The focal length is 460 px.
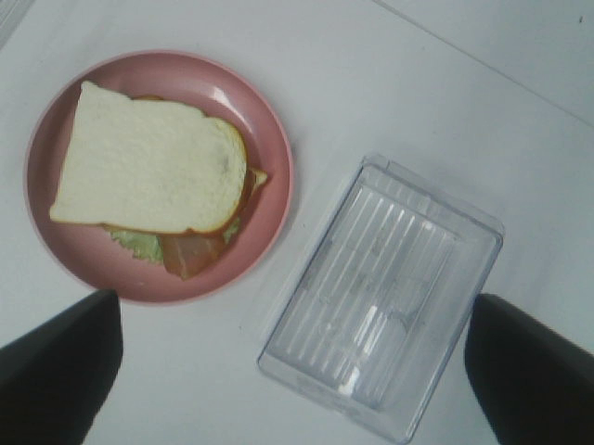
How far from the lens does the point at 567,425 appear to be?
0.272 ft

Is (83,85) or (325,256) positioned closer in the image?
(83,85)

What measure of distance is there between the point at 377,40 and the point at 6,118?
32.2 cm

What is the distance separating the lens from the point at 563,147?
44.1 centimetres

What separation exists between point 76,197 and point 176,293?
104 millimetres

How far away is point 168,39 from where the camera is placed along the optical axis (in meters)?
0.402

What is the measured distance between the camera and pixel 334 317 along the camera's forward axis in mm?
400

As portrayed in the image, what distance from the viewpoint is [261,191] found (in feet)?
1.296

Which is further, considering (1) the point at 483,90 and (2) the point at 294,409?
(1) the point at 483,90

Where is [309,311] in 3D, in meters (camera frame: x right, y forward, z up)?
(0.011, 0.398, -0.092)

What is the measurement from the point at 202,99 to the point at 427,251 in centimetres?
23.7

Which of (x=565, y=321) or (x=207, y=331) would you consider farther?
(x=565, y=321)

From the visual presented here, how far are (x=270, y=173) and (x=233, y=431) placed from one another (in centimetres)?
21.4

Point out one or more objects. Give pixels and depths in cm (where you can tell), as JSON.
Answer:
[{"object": "pink plate", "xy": [264, 129], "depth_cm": 39.3}, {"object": "sandwich", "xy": [148, 171], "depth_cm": 33.8}, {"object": "empty clear tray", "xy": [380, 306]}]

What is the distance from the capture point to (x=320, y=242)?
402 millimetres

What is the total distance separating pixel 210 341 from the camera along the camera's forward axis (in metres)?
0.385

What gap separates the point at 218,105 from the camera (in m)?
0.397

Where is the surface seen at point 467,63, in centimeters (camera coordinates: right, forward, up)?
(15.8, 43.4, 13.2)
